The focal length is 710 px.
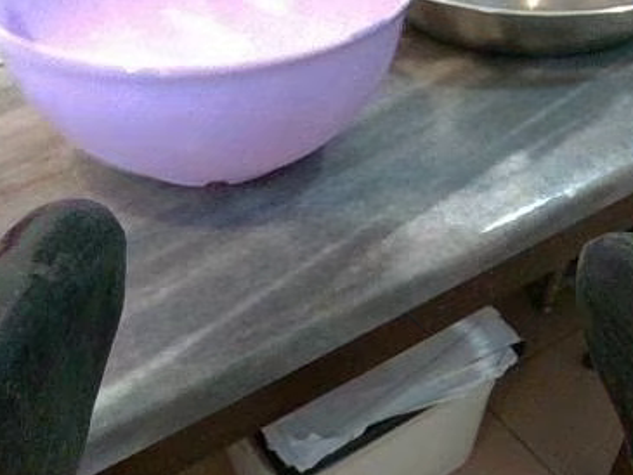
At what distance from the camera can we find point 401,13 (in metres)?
0.214

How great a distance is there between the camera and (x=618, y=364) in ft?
0.298

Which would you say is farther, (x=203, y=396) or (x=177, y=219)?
(x=177, y=219)

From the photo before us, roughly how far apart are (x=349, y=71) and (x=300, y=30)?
89 mm

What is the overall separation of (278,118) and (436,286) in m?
0.073

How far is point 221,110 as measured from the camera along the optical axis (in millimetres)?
199

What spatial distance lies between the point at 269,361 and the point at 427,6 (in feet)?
0.624

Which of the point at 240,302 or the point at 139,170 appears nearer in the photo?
the point at 240,302

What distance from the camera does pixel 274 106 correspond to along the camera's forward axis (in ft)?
0.668

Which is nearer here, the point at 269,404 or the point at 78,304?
the point at 78,304

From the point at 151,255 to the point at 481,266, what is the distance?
107mm

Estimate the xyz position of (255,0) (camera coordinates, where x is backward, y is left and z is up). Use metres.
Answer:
(-0.296, 0.026, 0.102)

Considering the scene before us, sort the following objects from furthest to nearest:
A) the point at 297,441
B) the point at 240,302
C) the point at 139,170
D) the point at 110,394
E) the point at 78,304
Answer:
the point at 297,441 > the point at 139,170 > the point at 240,302 > the point at 110,394 > the point at 78,304

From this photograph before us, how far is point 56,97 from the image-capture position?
0.205 m

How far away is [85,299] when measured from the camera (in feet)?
0.273

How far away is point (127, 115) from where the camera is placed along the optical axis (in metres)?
0.200

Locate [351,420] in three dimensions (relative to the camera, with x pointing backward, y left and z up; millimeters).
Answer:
(-719, -34, -184)

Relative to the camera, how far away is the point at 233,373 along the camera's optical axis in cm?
19.3

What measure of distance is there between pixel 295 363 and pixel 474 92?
0.150 metres

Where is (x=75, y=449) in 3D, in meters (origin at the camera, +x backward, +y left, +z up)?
(-0.083, 0.028, -0.025)

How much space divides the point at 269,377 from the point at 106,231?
11.7cm

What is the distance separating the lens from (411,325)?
0.228 meters

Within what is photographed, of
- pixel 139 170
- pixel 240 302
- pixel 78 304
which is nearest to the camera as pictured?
pixel 78 304
